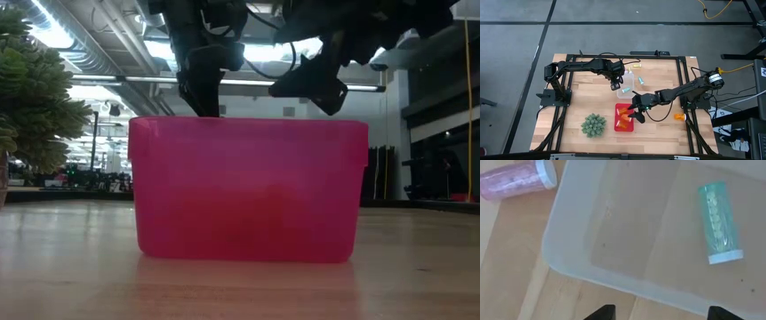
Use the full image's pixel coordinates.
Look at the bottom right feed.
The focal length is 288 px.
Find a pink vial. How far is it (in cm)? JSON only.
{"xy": [516, 177], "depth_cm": 23.6}
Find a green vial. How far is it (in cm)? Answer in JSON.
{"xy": [718, 221], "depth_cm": 22.3}
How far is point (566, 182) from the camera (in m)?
0.20
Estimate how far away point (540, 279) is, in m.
0.25
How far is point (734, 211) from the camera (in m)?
0.24
